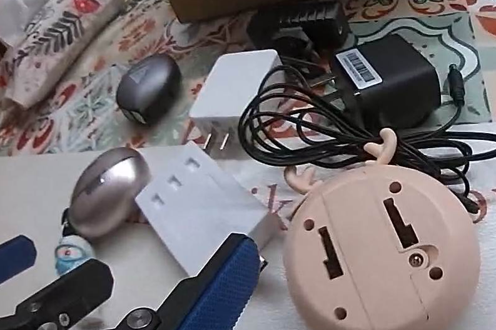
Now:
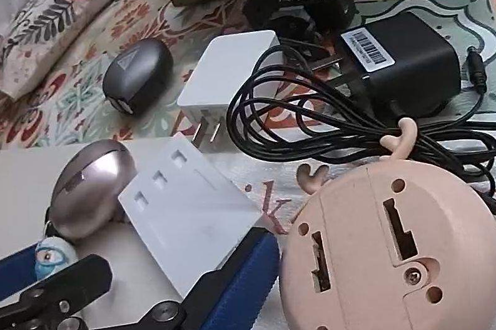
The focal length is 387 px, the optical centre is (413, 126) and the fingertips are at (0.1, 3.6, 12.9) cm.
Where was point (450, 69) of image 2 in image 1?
[431, 85]
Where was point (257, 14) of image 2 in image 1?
[261, 35]
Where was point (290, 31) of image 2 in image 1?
[290, 50]
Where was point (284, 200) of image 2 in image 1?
[286, 200]
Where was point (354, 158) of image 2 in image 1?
[346, 163]
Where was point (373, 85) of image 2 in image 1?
[363, 100]
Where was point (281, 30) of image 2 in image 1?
[282, 49]
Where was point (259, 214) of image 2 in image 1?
[265, 212]
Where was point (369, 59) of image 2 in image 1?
[360, 78]
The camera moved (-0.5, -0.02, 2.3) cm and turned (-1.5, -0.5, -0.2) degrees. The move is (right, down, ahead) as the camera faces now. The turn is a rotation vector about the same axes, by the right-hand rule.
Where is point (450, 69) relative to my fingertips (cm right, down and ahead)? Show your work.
In image 1: (431, 85)
Lens distortion: small
With the camera's turn undone = (431, 85) rotated by (1.5, 0.5, 0.2) degrees = (435, 75)
Disparity in x = 435 − 450 = -15 px
Pixels from centre = 435 − 413 = 22 px
Depth = (focal length × move right − pixels from centre × move ahead) / disparity = (387 × (-0.5) − 22 × 2.3) / (-15) = (-193.5 − 50.6) / (-15) = -244.1 / (-15) = 16.3 cm
Right of the camera = (x − centre x) × depth / focal length = (450 − 413) × 16.3 / 387 = 1.6 cm
Down from the camera = (y − centre y) × depth / focal length = (69 − 126) × 16.3 / 387 = -2.4 cm
From the fingertips = (right, down, depth) − fingertips = (1.6, -2.4, 16.3) − (0.1, 3.6, 12.9) = (1.5, -6.0, 3.4) cm
Between the fingers? no
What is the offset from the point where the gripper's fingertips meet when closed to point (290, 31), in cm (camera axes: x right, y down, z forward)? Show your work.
In image 1: (290, 50)
Lens distortion: small
With the camera's turn undone = (290, 50) rotated by (1.5, 0.5, 0.2) degrees = (293, 39)
Disparity in y = 39 − 31 = 8 px, too small to triangulate
Estimated depth ≈ 20.4 cm
Right of the camera ≈ -6.9 cm
Down from the camera ≈ -5.3 cm
From the fingertips = (right, down, depth) − fingertips = (-6.9, -5.3, 20.4) − (0.1, 3.6, 12.9) = (-7.0, -8.9, 7.5) cm
Between the fingers? no
